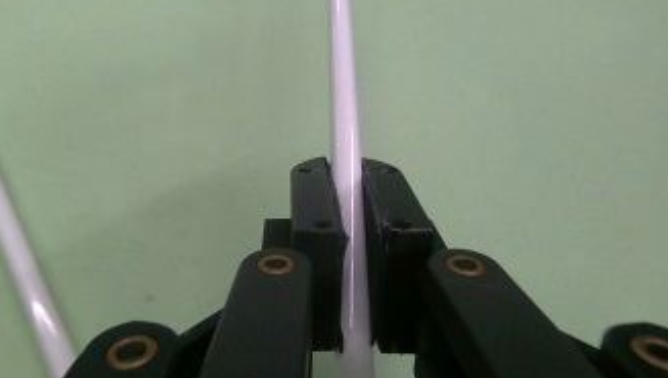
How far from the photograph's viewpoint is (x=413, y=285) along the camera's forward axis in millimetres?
80

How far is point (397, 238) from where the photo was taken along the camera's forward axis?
7.8 cm

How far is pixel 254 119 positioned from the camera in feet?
0.470

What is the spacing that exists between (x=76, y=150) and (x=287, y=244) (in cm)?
7.7

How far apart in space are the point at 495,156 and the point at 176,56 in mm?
119

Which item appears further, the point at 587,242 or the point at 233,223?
the point at 587,242

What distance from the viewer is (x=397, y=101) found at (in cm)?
16.6

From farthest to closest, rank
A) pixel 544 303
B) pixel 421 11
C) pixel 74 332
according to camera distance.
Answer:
pixel 421 11 → pixel 544 303 → pixel 74 332

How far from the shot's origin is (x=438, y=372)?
7.2cm

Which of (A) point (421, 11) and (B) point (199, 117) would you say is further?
(A) point (421, 11)

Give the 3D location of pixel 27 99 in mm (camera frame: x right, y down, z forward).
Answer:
(-89, -26, 122)

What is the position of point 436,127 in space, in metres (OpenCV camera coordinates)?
(0.037, -0.022, 0.166)

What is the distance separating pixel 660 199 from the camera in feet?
0.619

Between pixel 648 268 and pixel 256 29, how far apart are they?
169 mm

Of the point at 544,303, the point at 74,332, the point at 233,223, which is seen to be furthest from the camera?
the point at 544,303

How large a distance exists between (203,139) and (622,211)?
0.523 ft

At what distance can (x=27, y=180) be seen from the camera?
113 millimetres

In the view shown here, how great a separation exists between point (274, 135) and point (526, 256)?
9.5 centimetres

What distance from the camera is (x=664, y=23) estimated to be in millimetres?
245

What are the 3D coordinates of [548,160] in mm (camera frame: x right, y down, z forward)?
(82, -11, 178)

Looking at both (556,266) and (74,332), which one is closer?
(74,332)

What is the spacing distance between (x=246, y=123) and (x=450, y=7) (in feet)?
0.368

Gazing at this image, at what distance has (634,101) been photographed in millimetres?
209
